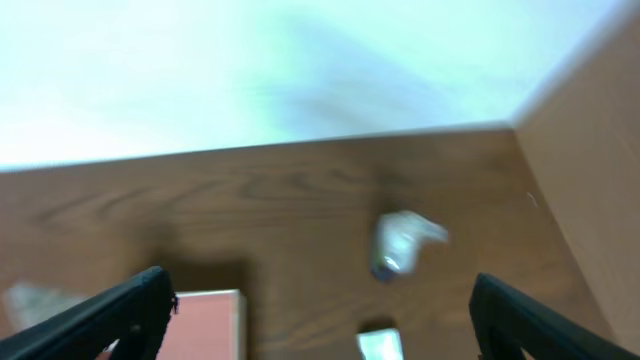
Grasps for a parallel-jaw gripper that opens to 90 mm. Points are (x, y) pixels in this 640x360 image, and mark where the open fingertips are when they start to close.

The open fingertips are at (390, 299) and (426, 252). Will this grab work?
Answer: No

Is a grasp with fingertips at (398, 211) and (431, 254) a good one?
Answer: Yes

